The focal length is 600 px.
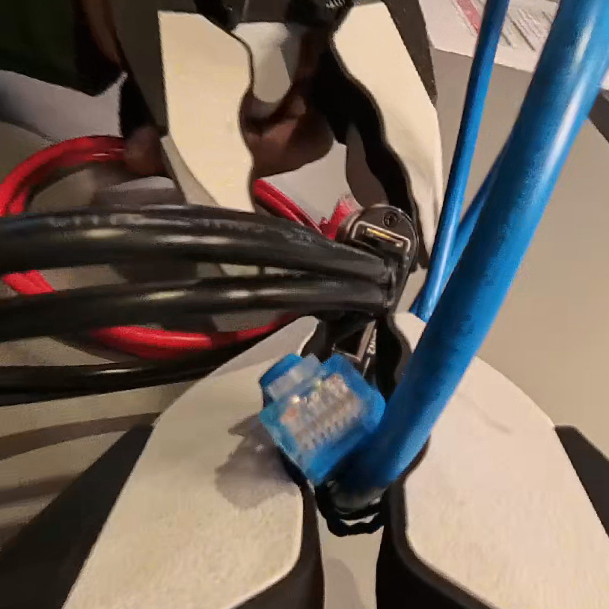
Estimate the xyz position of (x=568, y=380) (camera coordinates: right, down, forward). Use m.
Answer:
(0.128, 0.038, 0.277)

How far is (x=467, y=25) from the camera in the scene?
1.958 feet

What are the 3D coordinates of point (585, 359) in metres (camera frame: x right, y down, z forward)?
(0.143, 0.029, 0.290)

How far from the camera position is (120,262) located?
81mm

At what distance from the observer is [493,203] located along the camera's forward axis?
0.206 ft

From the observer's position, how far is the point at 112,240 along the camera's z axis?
79 mm

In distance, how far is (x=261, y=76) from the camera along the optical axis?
0.239 metres

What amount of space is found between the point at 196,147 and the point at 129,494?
131 millimetres

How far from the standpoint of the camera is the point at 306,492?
0.264ft

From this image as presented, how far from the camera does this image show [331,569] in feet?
0.616

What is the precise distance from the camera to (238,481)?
84mm

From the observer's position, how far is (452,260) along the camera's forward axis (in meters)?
0.188

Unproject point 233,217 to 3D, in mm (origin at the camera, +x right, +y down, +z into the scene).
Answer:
(-9, -12, 88)
